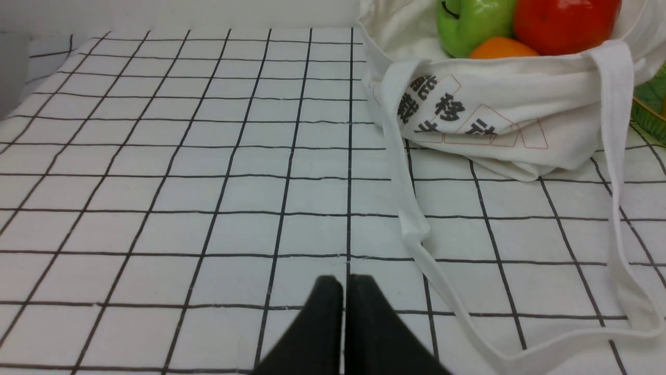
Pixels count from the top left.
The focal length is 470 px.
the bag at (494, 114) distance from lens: 0.321 m
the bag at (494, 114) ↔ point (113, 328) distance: 0.272 m
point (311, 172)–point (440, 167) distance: 0.101 m
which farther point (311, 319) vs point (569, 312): point (569, 312)
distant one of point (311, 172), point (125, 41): point (125, 41)
